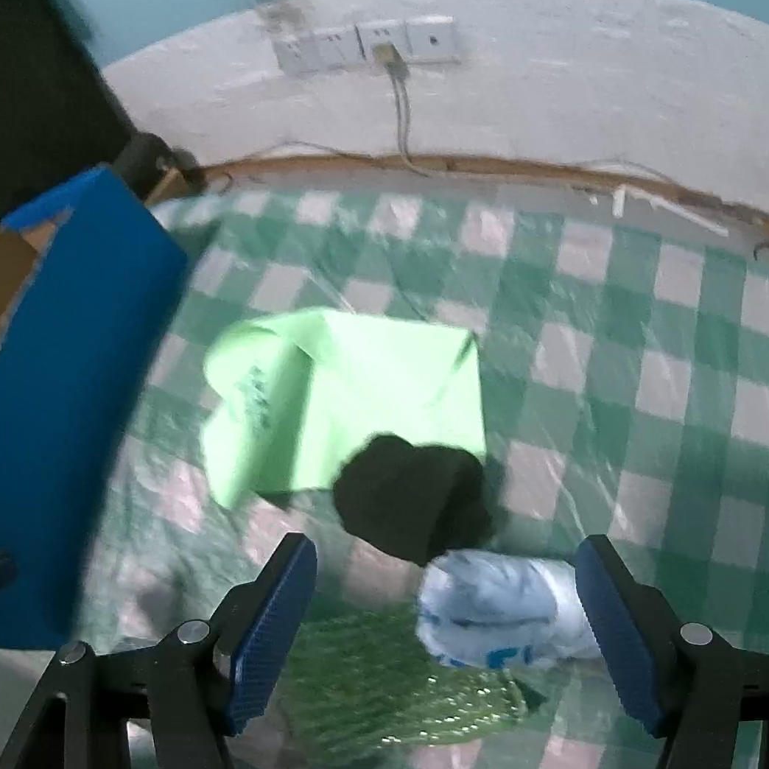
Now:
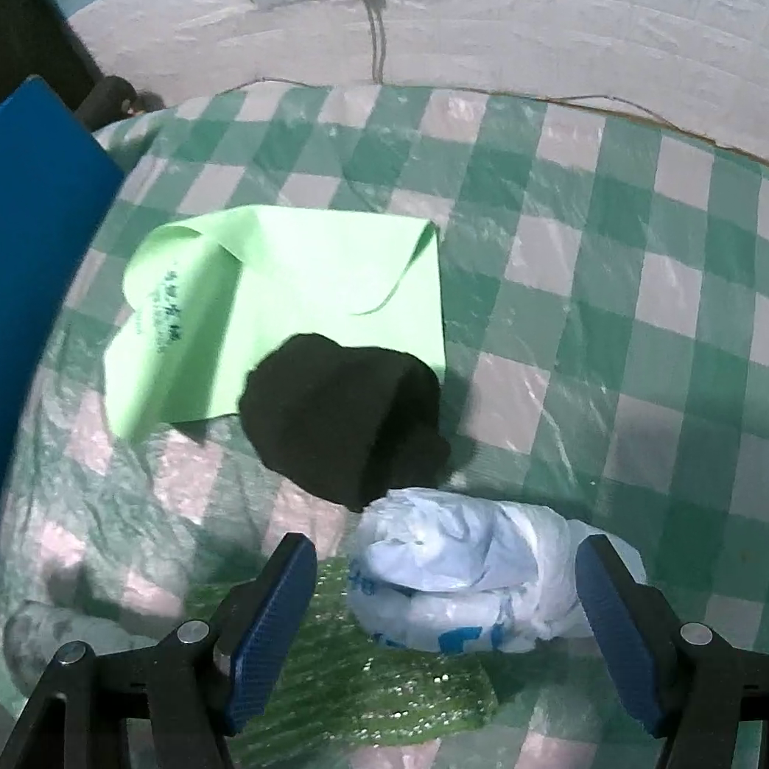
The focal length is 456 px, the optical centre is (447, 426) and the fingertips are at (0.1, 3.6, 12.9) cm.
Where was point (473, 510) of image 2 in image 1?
[510, 564]
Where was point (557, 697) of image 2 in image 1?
[573, 707]
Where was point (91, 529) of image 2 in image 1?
[183, 578]
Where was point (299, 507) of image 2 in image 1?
[371, 562]
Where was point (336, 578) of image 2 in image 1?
[405, 616]
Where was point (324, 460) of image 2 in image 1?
[401, 530]
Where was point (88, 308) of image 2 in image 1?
[172, 388]
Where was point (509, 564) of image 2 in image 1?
[536, 602]
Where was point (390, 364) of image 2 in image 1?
[449, 459]
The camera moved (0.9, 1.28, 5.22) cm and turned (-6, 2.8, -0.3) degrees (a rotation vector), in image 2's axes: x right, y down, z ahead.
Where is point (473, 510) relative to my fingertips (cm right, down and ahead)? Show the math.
In image 1: (510, 564)
Lens distortion: too large to triangulate
Depth by eye ≈ 12.4 cm
Right of the camera = (x - centre x) * depth / focal length = (473 - 447) * 12.4 / 456 = 0.7 cm
Down from the camera = (y - centre y) * depth / focal length = (510 - 426) * 12.4 / 456 = 2.3 cm
From the fingertips = (right, down, depth) - fingertips = (0.7, 2.3, 12.4) - (0.1, 3.6, 12.9) = (0.6, -1.3, -0.5) cm
Is that point where the fingertips would close? maybe
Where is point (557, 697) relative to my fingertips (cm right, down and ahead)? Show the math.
In image 1: (573, 707)
Lens distortion: too large to triangulate
Depth by eye ≈ 14.6 cm
Right of the camera ≈ 4.2 cm
Down from the camera ≈ 10.2 cm
From the fingertips = (right, down, depth) - fingertips = (4.2, 10.2, 14.6) - (0.1, 3.6, 12.9) = (4.1, 6.6, 1.7) cm
Is that point where the fingertips would close? no
